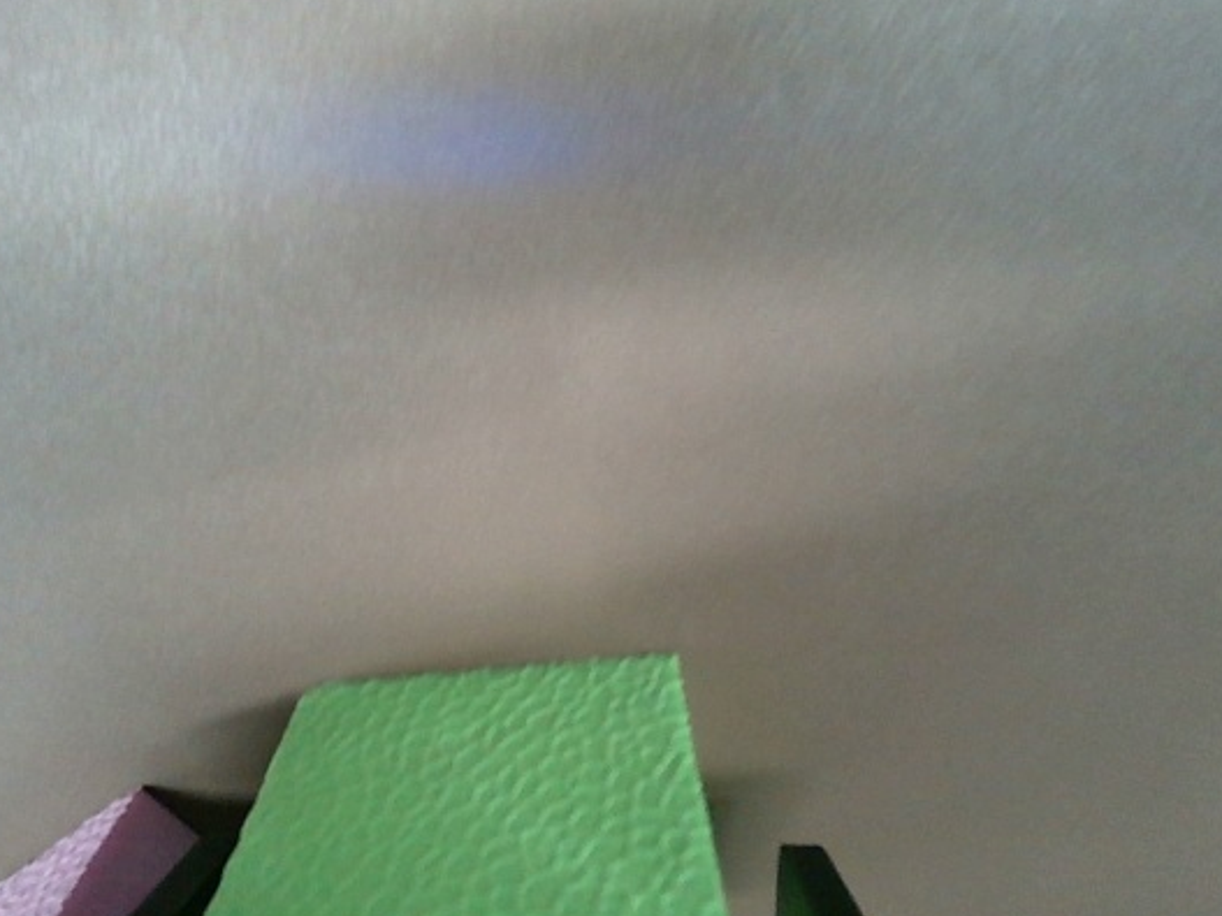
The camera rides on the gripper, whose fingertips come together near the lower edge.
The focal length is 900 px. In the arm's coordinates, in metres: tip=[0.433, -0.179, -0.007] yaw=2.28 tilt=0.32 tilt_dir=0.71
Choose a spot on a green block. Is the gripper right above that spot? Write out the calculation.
Green block: at (474, 845)
Going straight down, the gripper lands at: (514, 885)
Offset right in the picture: about -0.001 m
Offset up in the picture: about 0.048 m
Picture right, in the arm's axes = (cos(yaw), sin(yaw)) = (cos(2.28), sin(2.28)) = (-0.651, 0.759)
Picture up, in the arm's axes = (-sin(yaw), cos(yaw)) = (-0.759, -0.651)
Move = offset right * picture right + offset up * picture up = -0.001 * (-0.651, 0.759) + 0.048 * (-0.759, -0.651) = (-0.036, -0.032) m
New position = tip + move = (0.433, -0.179) + (-0.036, -0.032) = (0.397, -0.211) m
Length of the move = sqrt((-0.036)^2 + (-0.032)^2) = 0.048 m
Lined up (within 0.02 m)? 0.048 >= 0.02, so no
